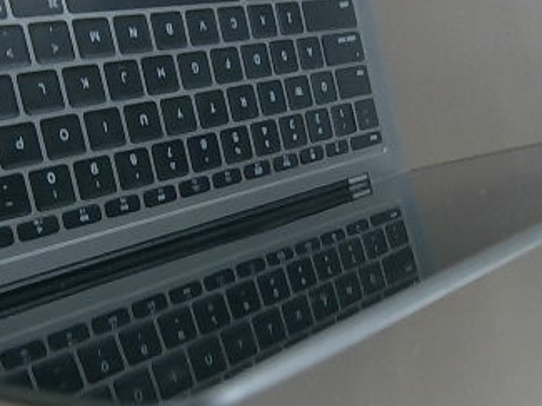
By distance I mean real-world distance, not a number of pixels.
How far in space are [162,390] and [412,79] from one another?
387mm

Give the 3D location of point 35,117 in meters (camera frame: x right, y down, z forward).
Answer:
(-0.092, -0.033, 0.303)

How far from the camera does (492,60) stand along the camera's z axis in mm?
531

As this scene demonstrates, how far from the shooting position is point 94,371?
0.138 m

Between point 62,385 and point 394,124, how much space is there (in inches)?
13.38

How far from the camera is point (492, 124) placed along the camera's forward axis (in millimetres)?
524

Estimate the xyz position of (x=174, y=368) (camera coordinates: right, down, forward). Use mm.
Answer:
(-16, 27, 128)

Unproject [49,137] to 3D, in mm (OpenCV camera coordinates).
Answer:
(-88, -26, 306)

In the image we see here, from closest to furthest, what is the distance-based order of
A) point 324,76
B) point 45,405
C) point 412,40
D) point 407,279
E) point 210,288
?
1. point 45,405
2. point 407,279
3. point 210,288
4. point 324,76
5. point 412,40

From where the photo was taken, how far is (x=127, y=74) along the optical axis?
33.1 cm

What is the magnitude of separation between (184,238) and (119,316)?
0.453 feet

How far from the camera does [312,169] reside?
0.399m

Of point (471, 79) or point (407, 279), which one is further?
point (471, 79)

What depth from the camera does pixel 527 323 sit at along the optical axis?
535 mm

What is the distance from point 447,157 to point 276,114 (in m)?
0.152

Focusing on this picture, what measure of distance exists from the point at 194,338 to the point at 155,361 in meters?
0.016

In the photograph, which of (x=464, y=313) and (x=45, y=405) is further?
(x=464, y=313)

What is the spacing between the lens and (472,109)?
511mm

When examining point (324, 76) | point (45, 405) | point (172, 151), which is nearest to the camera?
point (45, 405)

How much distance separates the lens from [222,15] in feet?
1.205

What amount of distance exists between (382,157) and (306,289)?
0.901 ft

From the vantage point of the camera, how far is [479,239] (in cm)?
16.8
